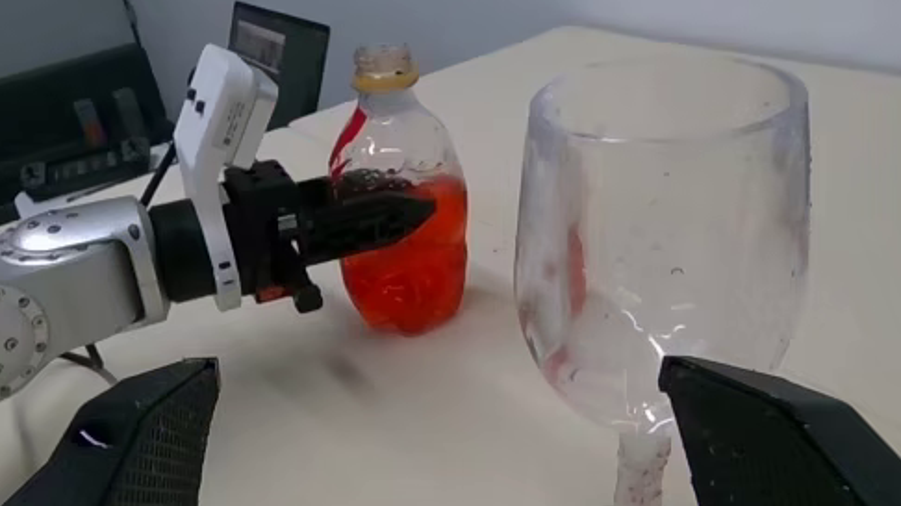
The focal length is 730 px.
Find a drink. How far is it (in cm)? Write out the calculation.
Location: (406, 264)
Opposite edges: (382, 47), (416, 334)
Span in the image = √((416 - 382)² + (334 - 47)²) = 289 px
Real span ≈ 14.6 cm
Depth = focal length · real span / span in the image = 730 · 14.6 / 289 = 36.9 cm
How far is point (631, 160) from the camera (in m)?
0.15
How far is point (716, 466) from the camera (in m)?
0.09
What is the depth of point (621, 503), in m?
0.25
